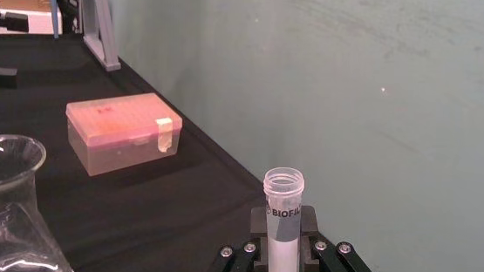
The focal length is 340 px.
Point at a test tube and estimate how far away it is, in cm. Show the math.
Location: (282, 184)
Endpoints: (267, 227), (299, 227)
Apparent size = 299 − 267 = 32 px
Actual size ≈ 1.4 cm
Depth = focal length × actual size ÷ apparent size = 340 × 1.4 ÷ 32 = 14.9 cm
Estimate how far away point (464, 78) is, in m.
0.575
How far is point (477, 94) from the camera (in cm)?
56.5
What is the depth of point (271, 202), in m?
0.143
